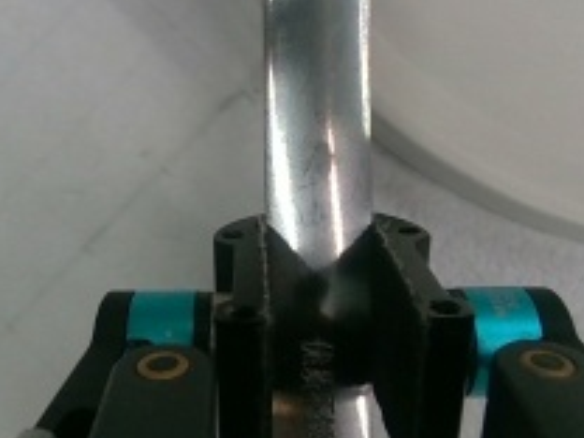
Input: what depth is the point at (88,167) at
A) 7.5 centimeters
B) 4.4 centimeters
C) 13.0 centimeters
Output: C) 13.0 centimeters
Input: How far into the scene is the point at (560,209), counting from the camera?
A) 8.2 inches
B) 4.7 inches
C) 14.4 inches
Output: B) 4.7 inches
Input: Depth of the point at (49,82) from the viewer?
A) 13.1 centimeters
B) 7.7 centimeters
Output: A) 13.1 centimeters
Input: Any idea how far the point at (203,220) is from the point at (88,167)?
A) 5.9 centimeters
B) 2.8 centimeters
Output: B) 2.8 centimeters
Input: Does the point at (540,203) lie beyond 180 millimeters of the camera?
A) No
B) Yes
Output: A) No
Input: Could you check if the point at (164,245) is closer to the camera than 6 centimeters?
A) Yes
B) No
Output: B) No
